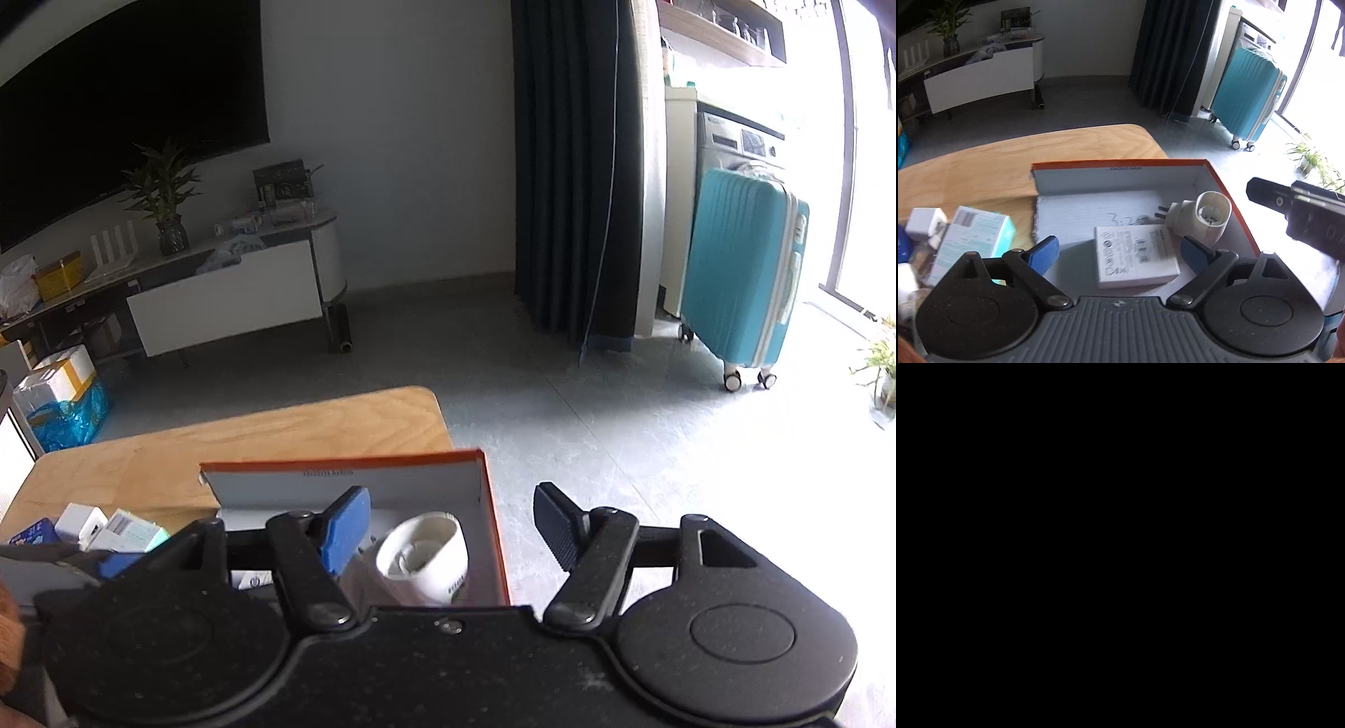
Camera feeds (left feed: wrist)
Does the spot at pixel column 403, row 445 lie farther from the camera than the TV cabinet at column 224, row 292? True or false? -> false
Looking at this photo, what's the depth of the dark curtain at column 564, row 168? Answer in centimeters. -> 96.3 cm
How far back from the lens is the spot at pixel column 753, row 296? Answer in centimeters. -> 82.4 cm
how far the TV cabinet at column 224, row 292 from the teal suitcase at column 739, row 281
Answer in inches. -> 52.6 in
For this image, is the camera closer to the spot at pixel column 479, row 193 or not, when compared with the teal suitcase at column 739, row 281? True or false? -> false
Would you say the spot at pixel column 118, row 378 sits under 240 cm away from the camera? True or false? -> true
